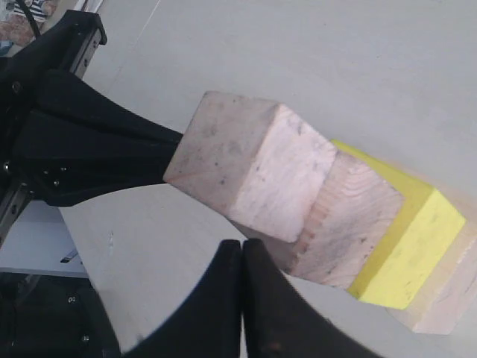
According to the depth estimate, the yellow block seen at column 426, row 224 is 168 mm from the camera.
